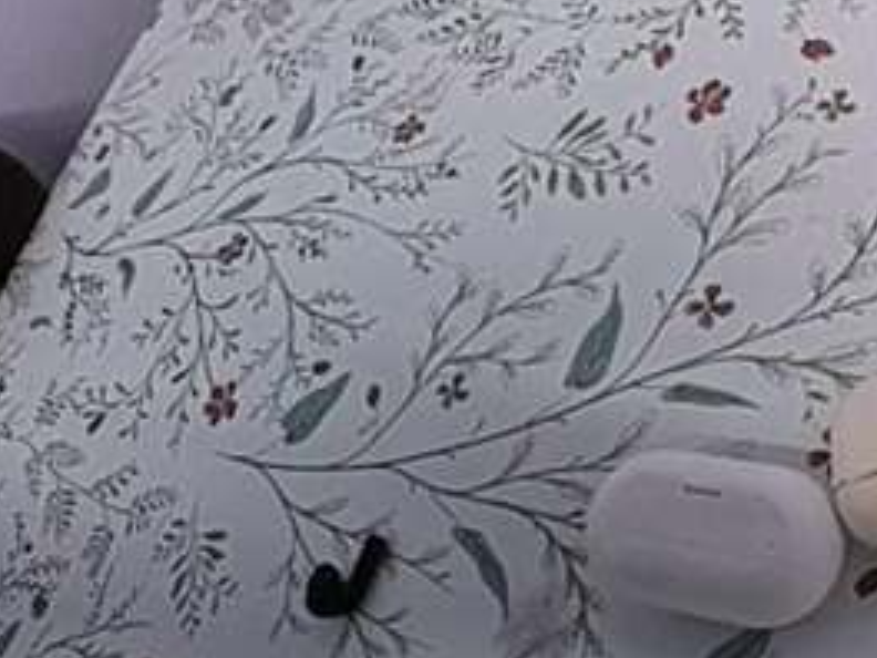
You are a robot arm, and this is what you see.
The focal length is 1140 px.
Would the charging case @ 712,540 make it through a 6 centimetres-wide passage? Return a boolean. True
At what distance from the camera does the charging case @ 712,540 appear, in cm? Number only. 26.3
